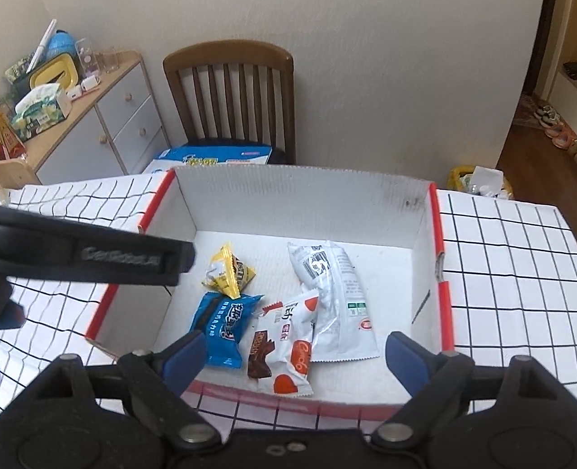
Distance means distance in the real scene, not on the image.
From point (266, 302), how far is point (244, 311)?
0.035 metres

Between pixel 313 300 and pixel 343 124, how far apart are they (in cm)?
94.1

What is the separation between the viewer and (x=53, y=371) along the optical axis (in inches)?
2.79

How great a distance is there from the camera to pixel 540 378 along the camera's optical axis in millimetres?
66

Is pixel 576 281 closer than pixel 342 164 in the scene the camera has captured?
Yes

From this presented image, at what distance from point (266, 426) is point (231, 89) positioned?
100.8 cm

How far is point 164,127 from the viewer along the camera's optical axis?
116.0cm

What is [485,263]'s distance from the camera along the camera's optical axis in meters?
0.362

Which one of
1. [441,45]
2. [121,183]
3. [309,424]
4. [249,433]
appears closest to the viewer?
[249,433]

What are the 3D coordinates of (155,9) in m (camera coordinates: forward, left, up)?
(0.819, 0.415, 0.708)

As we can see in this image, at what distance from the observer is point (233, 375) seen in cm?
30.2

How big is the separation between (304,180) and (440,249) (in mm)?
151

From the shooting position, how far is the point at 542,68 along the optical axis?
1.952 m

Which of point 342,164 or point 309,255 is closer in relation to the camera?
point 309,255

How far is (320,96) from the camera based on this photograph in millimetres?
1037

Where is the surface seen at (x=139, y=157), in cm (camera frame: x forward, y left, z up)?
(101.1, 49.0, 26.0)

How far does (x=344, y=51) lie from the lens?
90.6cm
